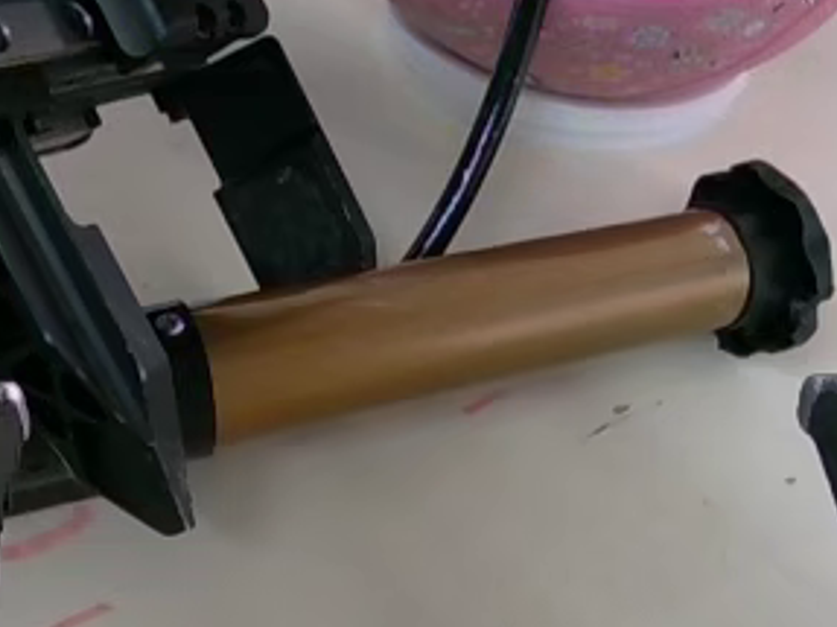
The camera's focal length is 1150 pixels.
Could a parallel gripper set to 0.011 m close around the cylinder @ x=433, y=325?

No.

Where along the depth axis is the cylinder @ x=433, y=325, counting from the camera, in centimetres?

23.0 cm.

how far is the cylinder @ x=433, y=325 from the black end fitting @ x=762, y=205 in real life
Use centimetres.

8.8 cm.

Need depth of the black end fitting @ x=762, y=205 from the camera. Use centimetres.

25.9 cm.

